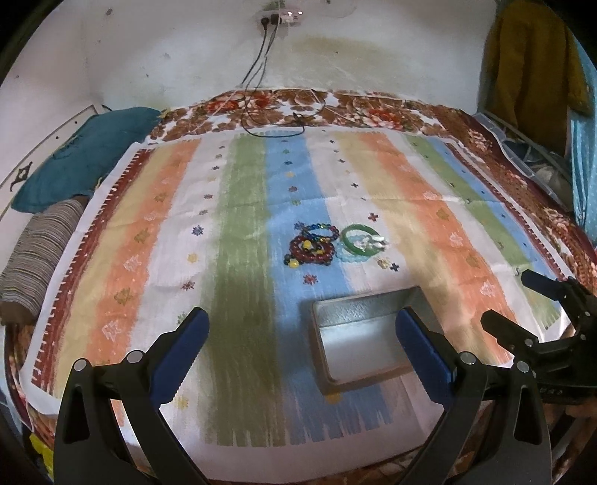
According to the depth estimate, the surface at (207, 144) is 635 millimetres from the camera.
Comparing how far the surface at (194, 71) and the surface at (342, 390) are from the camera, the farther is the surface at (194, 71).
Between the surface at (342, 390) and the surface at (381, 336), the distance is 96 millimetres.
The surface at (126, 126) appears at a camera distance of 594 millimetres.
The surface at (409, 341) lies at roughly 92 millimetres from the camera.
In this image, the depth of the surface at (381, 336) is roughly 280 millimetres.
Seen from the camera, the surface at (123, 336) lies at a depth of 244 millimetres.
